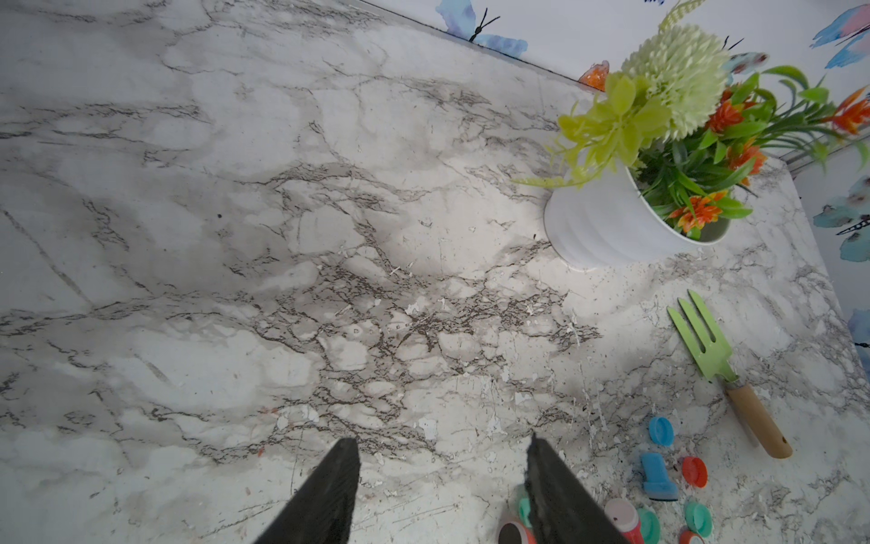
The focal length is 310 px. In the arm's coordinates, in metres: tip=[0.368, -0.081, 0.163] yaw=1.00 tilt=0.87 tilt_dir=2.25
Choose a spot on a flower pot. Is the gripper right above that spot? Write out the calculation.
Flower pot: pixel (607, 231)
Going straight down, the gripper lands at: (368, 416)
Gap right in the picture ~ 0.178 m
Gap up in the picture ~ 0.136 m
Picture right, in the arm's axes = (cos(yaw), sin(yaw)) = (cos(1.00), sin(1.00)) = (0.540, 0.841)
Picture up, in the arm's axes = (-sin(yaw), cos(yaw)) = (-0.841, 0.540)
Move = gap right * picture right + gap up * picture up = 0.178 * (0.540, 0.841) + 0.136 * (-0.841, 0.540) = (-0.018, 0.223) m
Target = tip + move = (0.368, -0.081) + (-0.018, 0.223) = (0.350, 0.142) m
Distance to move = sqrt((-0.018)**2 + 0.223**2) = 0.224 m
Lined up (within 0.02 m)? 0.224 >= 0.02, so no
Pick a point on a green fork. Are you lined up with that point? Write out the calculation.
Green fork: pixel (701, 339)
Going straight down, the gripper lands at: (368, 416)
Gap right in the picture ~ 0.394 m
Gap up in the picture ~ 0.071 m
Picture right, in the arm's axes = (cos(yaw), sin(yaw)) = (cos(1.00), sin(1.00)) = (0.540, 0.841)
Picture up, in the arm's axes = (-sin(yaw), cos(yaw)) = (-0.841, 0.540)
Move = gap right * picture right + gap up * picture up = 0.394 * (0.540, 0.841) + 0.071 * (-0.841, 0.540) = (0.153, 0.370) m
Target = tip + move = (0.368, -0.081) + (0.153, 0.370) = (0.521, 0.289) m
Distance to move = sqrt(0.153**2 + 0.370**2) = 0.400 m
Lined up (within 0.02 m)? 0.400 >= 0.02, so no
